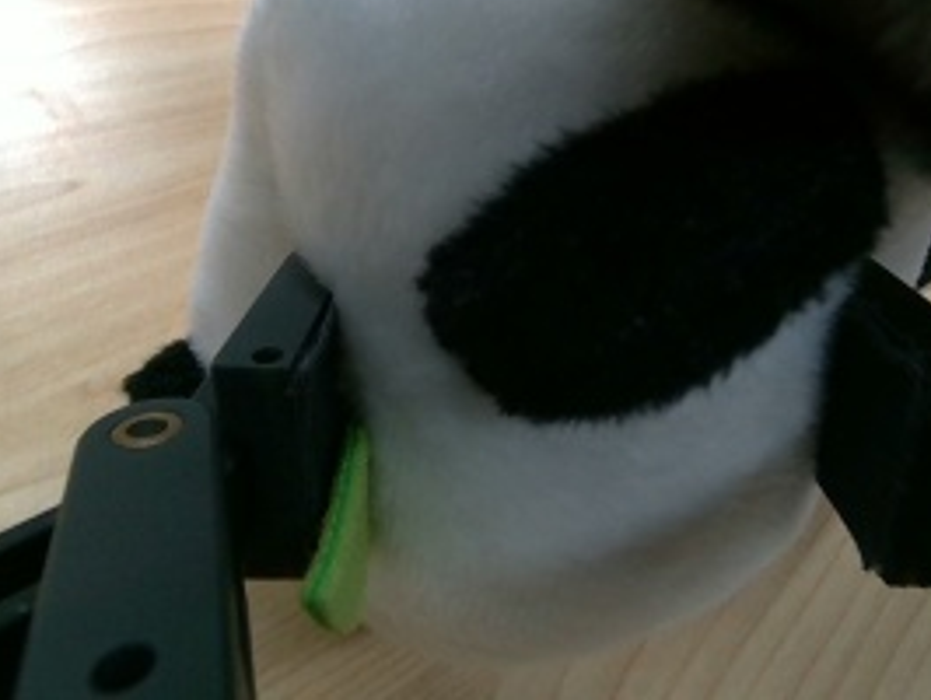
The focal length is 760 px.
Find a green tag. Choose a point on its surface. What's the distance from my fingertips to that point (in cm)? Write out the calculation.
Where the fingertips would meet: pixel (561, 293), depth ≈ 11.2 cm
Green tag: pixel (341, 533), depth ≈ 8.2 cm
Ahead = object depth − fingertip depth = 8.2 − 11.2 = -3.0 cm
Right of the fingertips ≈ -2.6 cm
Down from the fingertips ≈ 2.5 cm
Distance = √(ahead² + right² + down²) = √((-3.0)² + (-2.6)² + 2.5²) = 4.7 cm
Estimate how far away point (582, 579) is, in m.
0.092
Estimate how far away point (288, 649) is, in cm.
13.6
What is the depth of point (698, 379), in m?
0.080
